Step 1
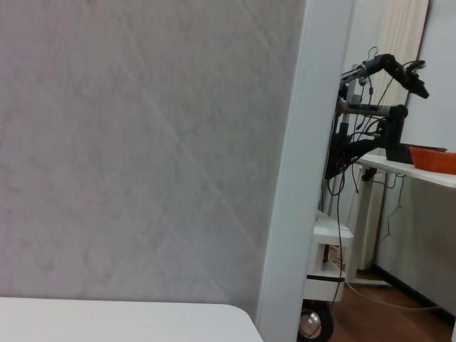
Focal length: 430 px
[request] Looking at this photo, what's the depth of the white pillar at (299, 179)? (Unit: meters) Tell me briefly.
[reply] Looks like 0.58 metres.
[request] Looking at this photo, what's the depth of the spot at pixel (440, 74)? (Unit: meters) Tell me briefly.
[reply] 3.05 metres or so.
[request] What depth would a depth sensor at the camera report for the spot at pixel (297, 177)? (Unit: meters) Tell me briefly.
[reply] 0.58 metres or so.
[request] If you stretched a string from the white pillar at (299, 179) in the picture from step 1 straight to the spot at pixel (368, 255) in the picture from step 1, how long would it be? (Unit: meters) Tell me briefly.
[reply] It's about 3.13 metres.
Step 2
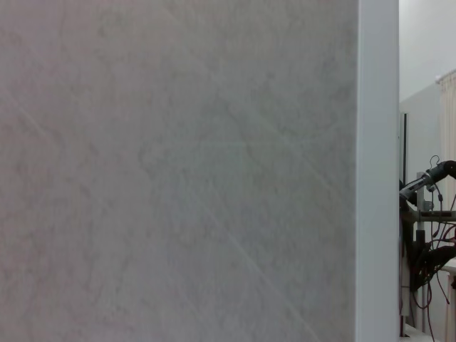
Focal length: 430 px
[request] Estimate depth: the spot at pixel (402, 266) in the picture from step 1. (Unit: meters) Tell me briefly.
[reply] Somewhere near 3.17 metres.
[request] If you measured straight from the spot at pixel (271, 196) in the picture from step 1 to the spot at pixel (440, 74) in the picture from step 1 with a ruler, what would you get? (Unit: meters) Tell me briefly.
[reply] The distance is about 2.92 metres.
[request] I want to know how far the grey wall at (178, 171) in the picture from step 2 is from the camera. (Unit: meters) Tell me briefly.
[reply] Looks like 0.64 metres.
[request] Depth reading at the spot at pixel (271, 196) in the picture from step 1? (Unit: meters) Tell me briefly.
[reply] 0.59 metres.
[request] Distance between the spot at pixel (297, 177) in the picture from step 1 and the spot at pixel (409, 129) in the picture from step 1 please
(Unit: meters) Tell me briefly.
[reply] The distance is about 2.97 metres.
